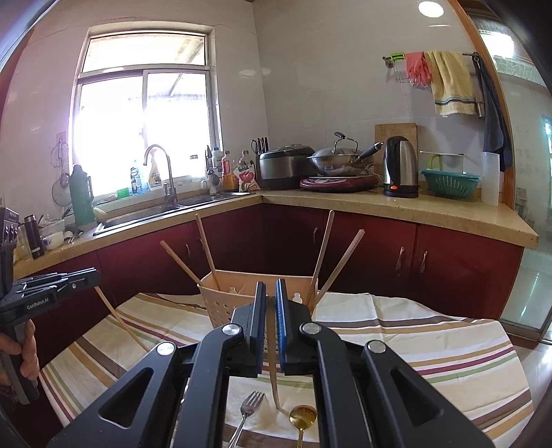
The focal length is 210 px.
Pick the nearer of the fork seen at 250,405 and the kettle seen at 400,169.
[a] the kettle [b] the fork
b
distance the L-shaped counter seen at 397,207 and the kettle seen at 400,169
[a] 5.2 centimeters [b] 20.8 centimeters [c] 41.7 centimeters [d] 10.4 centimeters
b
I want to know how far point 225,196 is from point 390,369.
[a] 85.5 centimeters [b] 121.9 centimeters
b
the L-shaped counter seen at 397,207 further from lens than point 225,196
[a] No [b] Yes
a
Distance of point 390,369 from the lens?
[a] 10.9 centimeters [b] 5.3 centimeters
b
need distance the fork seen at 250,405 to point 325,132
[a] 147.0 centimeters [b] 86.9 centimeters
a
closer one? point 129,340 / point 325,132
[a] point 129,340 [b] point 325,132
a
